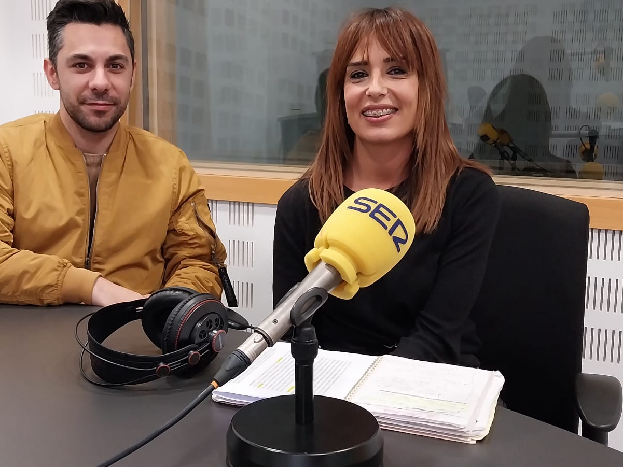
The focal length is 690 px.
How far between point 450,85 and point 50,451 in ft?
5.97

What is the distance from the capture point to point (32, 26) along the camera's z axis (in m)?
2.64

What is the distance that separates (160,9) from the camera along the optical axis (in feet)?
8.88

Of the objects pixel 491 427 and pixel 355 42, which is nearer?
pixel 491 427

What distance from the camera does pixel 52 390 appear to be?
100 cm

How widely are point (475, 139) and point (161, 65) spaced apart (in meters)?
1.28

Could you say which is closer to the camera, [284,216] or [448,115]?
[284,216]

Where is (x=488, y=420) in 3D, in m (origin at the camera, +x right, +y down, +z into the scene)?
(0.22, 0.24, 0.89)

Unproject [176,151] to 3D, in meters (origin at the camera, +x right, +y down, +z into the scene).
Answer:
(-0.40, -0.24, 2.01)

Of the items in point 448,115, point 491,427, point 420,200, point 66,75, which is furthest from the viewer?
point 448,115

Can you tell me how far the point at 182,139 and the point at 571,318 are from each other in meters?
1.75

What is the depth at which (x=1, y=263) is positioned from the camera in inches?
59.6

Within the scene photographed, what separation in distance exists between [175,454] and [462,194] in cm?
91

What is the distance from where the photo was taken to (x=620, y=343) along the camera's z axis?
2010 millimetres

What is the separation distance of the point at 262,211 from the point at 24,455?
163 centimetres

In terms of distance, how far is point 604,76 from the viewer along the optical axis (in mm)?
2104

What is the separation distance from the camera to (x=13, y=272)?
58.4 inches

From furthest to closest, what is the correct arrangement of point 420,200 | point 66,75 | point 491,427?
point 66,75, point 420,200, point 491,427

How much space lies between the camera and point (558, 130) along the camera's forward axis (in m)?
2.19

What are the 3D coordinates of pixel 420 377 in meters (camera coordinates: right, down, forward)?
(0.16, 0.21, 1.03)

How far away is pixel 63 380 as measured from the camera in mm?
1039

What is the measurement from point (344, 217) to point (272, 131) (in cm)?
186

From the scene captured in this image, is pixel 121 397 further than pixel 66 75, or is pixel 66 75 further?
pixel 66 75
